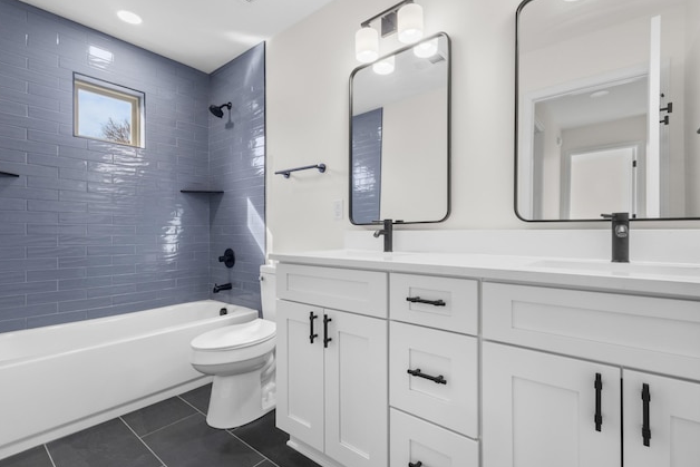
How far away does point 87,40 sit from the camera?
2391 millimetres

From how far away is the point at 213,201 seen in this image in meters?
3.06

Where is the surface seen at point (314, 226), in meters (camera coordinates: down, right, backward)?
(-0.04, -0.23, -2.20)

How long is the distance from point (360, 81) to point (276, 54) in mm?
937

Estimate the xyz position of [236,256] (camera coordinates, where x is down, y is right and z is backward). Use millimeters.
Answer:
(199, -960, -2810)

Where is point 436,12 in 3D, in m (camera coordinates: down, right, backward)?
(-1.10, 0.43, -1.66)

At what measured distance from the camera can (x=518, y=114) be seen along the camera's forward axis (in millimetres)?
1412

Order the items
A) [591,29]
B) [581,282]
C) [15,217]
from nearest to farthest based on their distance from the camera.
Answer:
[581,282], [591,29], [15,217]

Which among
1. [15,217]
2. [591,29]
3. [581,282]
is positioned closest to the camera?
[581,282]

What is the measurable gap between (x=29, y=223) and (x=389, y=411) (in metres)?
2.53

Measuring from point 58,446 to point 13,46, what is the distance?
2389mm

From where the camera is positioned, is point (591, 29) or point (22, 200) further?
point (22, 200)

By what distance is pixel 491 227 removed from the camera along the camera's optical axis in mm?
1492

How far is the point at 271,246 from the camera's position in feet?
8.25

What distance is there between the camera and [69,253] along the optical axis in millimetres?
2299

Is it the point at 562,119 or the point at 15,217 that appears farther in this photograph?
the point at 15,217

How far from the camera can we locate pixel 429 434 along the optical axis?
107cm

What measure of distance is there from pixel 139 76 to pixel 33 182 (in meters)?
1.11

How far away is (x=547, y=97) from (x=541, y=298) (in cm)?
92

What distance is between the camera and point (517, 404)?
0.90 meters

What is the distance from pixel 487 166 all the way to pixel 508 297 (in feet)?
2.53

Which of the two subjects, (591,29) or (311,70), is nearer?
(591,29)

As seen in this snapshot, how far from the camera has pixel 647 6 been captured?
3.85 feet
